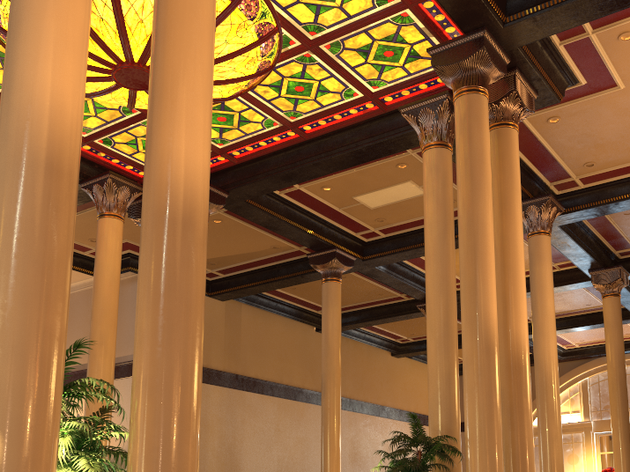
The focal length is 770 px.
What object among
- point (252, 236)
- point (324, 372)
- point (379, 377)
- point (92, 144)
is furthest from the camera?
point (379, 377)

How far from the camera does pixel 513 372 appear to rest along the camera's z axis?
766cm

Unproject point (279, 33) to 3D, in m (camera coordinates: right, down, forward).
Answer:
(-0.37, -2.06, 8.48)

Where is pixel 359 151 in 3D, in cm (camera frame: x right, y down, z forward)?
(59, -110, 1050)

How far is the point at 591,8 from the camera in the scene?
25.2 feet

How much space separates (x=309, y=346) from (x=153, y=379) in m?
15.7

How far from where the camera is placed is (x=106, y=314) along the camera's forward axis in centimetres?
1067

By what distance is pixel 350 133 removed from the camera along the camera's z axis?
412 inches

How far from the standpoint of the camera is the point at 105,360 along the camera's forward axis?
412 inches

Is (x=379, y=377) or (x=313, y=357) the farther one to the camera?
(x=379, y=377)

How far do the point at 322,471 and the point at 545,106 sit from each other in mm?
7010

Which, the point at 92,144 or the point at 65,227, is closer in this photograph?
the point at 65,227

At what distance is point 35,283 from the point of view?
3.32 meters

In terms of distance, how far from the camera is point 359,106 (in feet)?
32.8

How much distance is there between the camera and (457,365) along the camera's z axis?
8.27 metres

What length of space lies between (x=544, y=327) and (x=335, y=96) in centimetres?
461

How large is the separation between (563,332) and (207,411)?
9713 mm

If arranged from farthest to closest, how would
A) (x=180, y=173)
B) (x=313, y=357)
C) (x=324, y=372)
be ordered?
(x=313, y=357)
(x=324, y=372)
(x=180, y=173)

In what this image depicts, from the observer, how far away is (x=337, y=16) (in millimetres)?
8379

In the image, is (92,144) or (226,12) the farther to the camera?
(92,144)

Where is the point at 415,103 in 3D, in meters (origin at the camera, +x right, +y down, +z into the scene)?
(1.17, -1.53, 9.29)

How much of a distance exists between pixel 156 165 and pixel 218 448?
1269cm

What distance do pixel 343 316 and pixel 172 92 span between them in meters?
15.1
